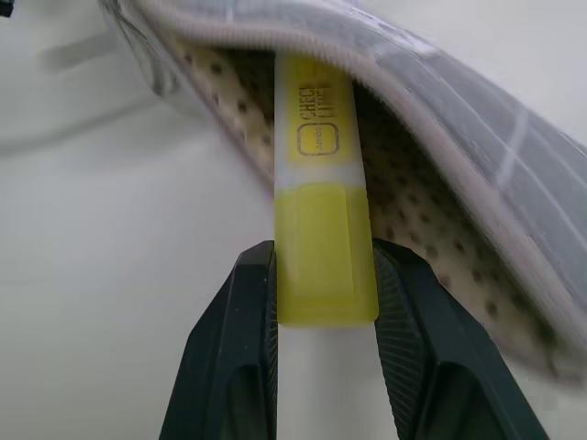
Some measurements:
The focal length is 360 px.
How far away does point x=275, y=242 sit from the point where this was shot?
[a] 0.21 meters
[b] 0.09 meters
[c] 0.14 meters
b
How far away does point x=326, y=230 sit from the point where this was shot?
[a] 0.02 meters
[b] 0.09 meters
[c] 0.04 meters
b
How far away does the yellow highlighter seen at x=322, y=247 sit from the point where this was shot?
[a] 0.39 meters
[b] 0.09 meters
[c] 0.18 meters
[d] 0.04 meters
b
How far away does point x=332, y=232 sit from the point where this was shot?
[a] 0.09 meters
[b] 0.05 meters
a
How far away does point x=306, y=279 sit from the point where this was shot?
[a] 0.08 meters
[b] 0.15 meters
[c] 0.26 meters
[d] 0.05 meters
a
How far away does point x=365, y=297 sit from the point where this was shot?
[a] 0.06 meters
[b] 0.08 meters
b
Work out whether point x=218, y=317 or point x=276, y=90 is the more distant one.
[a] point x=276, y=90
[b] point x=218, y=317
a
